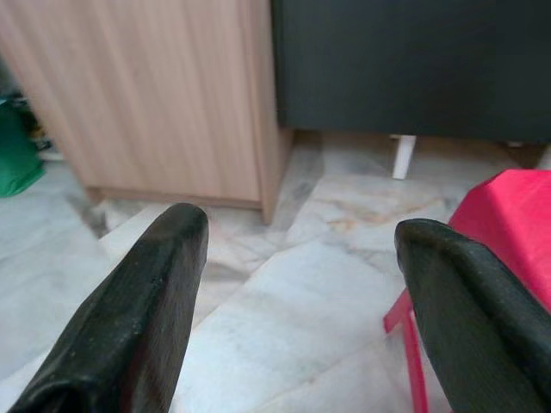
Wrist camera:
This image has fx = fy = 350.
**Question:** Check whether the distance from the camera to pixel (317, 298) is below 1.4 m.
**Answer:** yep

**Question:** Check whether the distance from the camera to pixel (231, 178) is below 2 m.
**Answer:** yep

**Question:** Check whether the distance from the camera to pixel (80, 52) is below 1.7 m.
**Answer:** yep

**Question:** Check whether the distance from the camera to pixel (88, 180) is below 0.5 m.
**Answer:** nope

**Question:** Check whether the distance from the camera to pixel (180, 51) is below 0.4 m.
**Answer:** nope

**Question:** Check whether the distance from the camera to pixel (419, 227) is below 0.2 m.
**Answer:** yep

